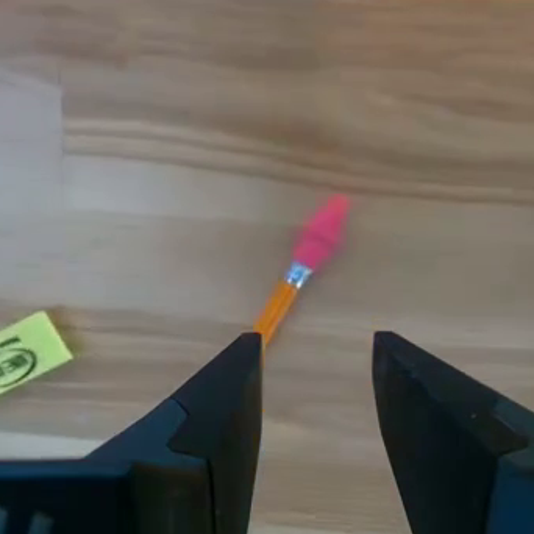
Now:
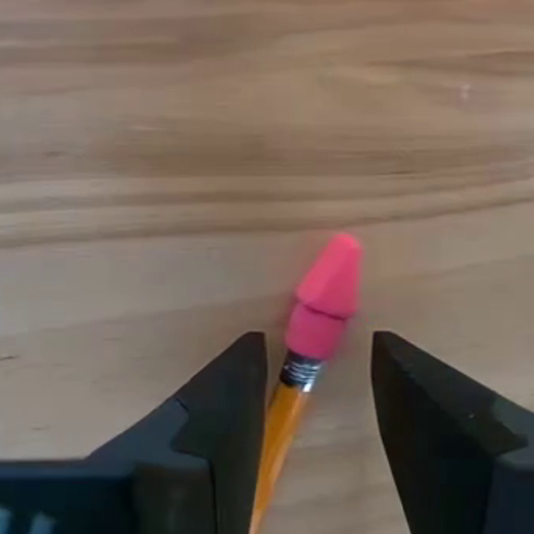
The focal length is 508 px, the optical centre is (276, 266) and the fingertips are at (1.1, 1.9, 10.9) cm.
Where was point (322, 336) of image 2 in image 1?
[315, 253]
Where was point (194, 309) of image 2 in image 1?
[242, 223]
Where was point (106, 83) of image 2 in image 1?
[226, 77]
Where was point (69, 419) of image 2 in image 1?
[157, 277]
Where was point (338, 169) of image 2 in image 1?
[351, 154]
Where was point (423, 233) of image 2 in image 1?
[399, 206]
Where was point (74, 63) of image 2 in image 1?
[210, 62]
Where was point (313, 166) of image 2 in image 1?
[335, 149]
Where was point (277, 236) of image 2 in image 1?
[302, 188]
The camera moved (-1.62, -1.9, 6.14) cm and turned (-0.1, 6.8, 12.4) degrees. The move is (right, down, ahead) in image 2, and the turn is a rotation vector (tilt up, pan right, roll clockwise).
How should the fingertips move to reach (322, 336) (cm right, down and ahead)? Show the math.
Same point in image 1: (315, 253)
Lens distortion: small
Without the rotation = (315, 253) rotated by (0.1, -6.8, -12.4) degrees = (251, 251)
Disparity in y = 251 − 336 = -85 px
Pixels from centre = 251 − 266 = -15 px
Depth = (focal length × move down − pixels from centre × move ahead) / disparity = (508 × (-1.9) − (-15) × 6.14) / (-85) = (-965.2 − (-92.1)) / (-85) = -873.1 / (-85) = 10.3 cm
Right of the camera = (x − centre x) × depth / focal length = (322 − 276) × 10.3 / 508 = 0.9 cm
Down from the camera = (y − centre y) × depth / focal length = (336 − 266) × 10.3 / 508 = 1.4 cm
Offset = (right, down, depth) − fingertips = (0.9, 1.4, 10.3) − (1.1, 1.9, 10.9) = (-0.2, -0.5, -0.6) cm
Would the fingertips close on that exact spot? yes
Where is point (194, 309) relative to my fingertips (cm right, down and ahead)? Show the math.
Same point in image 1: (242, 223)
Lens distortion: small
Without the rotation = (242, 223) rotated by (0.1, -6.8, -12.4) degrees = (172, 236)
Disparity in y = 236 − 309 = -73 px
Pixels from centre = 236 − 266 = -30 px
Depth = (focal length × move down − pixels from centre × move ahead) / disparity = (508 × (-1.9) − (-30) × 6.14) / (-73) = (-965.2 − (-184.2)) / (-73) = -781 / (-73) = 10.7 cm
Right of the camera = (x − centre x) × depth / focal length = (194 − 276) × 10.7 / 508 = -1.7 cm
Down from the camera = (y − centre y) × depth / focal length = (309 − 266) × 10.7 / 508 = 0.9 cm
Offset = (right, down, depth) − fingertips = (-1.7, 0.9, 10.7) − (1.1, 1.9, 10.9) = (-2.8, -1.0, -0.2) cm
Would the fingertips close on that exact spot? maybe
